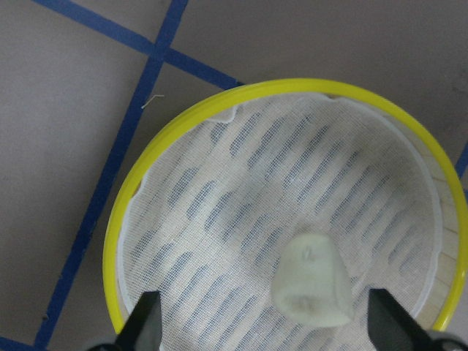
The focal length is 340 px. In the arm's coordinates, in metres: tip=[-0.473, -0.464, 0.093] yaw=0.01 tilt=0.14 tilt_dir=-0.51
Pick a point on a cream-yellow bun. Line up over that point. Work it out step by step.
Cream-yellow bun: at (314, 281)
Spot straight below the gripper: (241, 243)
Gap right in the picture ≈ 0.052 m
Gap up in the picture ≈ -0.032 m
Picture right, in the arm's axes = (cos(yaw), sin(yaw)) = (cos(0.01), sin(0.01)) = (1.000, 0.010)
Picture up, in the arm's axes = (-sin(yaw), cos(yaw)) = (-0.010, 1.000)
Move = gap right * picture right + gap up * picture up = 0.052 * (1.000, 0.010) + (-0.032) * (-0.010, 1.000) = (0.052, -0.031) m
Goal = tip + move = (-0.473, -0.464) + (0.052, -0.031) = (-0.421, -0.495) m
Distance to move = sqrt(0.052^2 + (-0.031)^2) = 0.061 m
Lined up already (within 0.02 m)? 0.061 >= 0.02, so no
